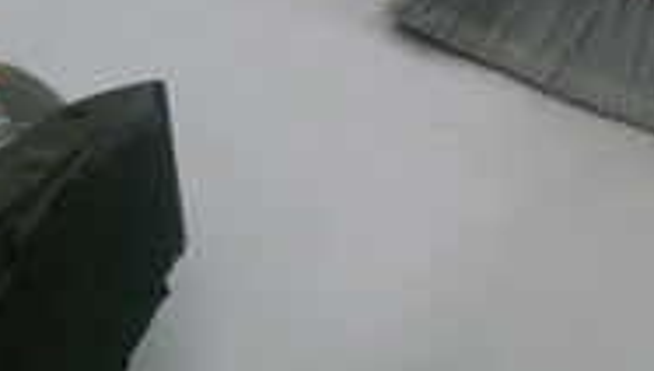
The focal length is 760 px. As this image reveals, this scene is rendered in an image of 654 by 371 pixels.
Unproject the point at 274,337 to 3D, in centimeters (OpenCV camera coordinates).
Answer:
(-1.2, 3.8, 20.2)

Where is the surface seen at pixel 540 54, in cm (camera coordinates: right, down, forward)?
(7.9, -4.8, 27.0)

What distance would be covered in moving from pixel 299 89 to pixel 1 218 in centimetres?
20.2

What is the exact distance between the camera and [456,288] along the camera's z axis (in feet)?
0.696

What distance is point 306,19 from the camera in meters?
0.292

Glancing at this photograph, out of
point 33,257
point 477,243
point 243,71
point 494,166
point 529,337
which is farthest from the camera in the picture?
point 243,71

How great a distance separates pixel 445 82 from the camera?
270 mm

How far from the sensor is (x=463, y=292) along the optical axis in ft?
0.691

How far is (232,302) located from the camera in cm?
20.9

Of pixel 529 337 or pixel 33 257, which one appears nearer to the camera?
pixel 33 257

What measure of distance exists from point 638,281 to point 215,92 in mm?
148

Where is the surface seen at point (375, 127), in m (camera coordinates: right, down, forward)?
(0.017, -0.019, 0.253)

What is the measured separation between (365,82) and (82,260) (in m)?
0.200

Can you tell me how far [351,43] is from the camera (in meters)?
0.283

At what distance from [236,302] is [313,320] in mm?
20

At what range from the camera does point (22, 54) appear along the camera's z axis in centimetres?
27.2

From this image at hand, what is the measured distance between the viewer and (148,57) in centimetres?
27.4

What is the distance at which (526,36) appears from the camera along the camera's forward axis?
0.892 ft

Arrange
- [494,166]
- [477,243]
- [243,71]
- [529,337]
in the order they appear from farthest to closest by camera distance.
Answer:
[243,71]
[494,166]
[477,243]
[529,337]

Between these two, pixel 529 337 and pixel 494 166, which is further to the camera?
pixel 494 166

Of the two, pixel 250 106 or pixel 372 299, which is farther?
pixel 250 106

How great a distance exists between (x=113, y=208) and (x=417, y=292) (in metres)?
0.141

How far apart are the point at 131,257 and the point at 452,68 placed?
20.8 cm
